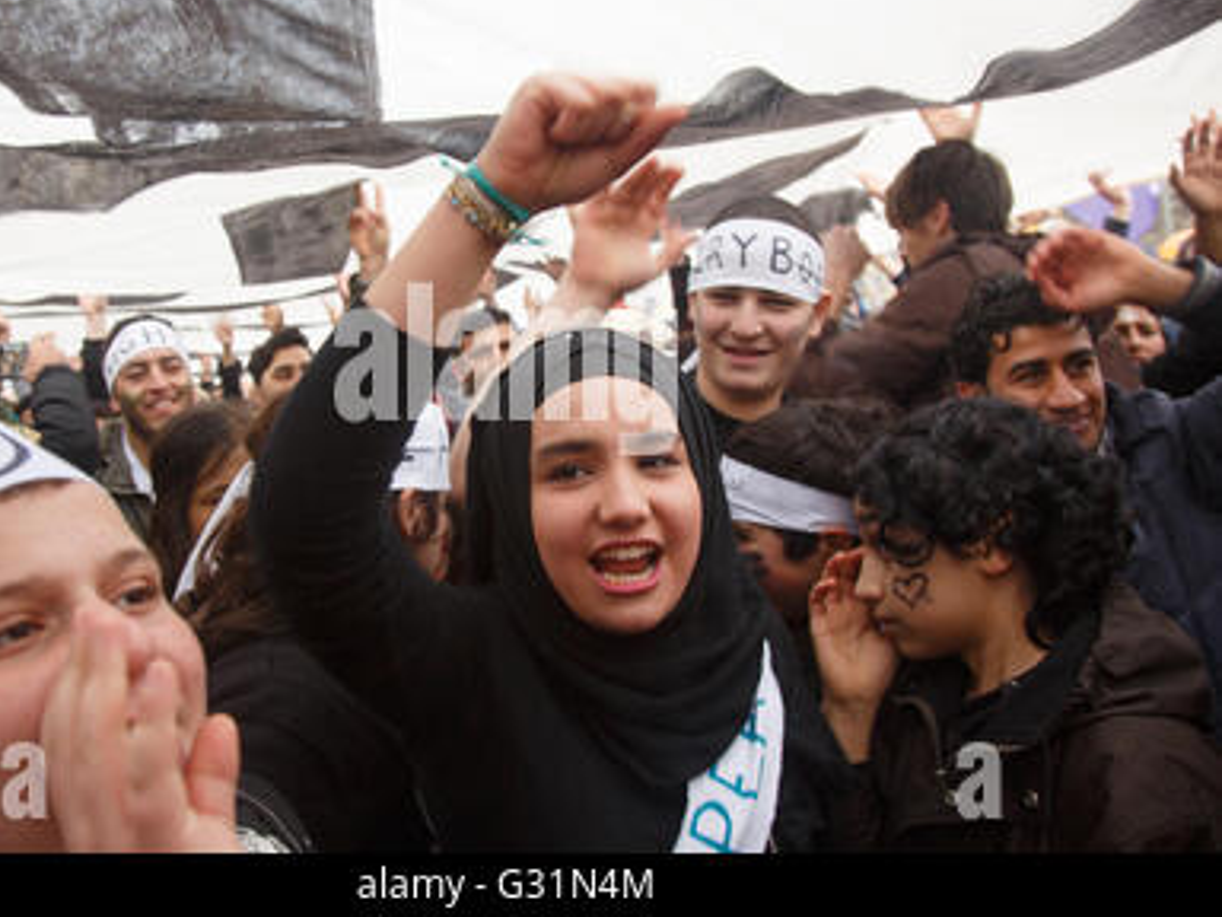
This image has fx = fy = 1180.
Tell me the distance from the viewpoint to the white headband at (758,259). Measure in millimetres. Leave out the unit.
=> 1509
What's the range from the camera to the boy in white headband at (797,495) in millimetres? Leave out the unit.
=> 1210
Between the black headscarf at (587,663) and the white bandana at (739,781), how far is it in millimetres? Leave out the unit.
=> 141
Find the distance between the black headscarf at (587,663) and the camera. Measure in millimetres. Leave out the unit.
=> 885
So how far away from us is the white bandana at (739,781) in this picture in millimetres? Leave out the unit.
=> 875
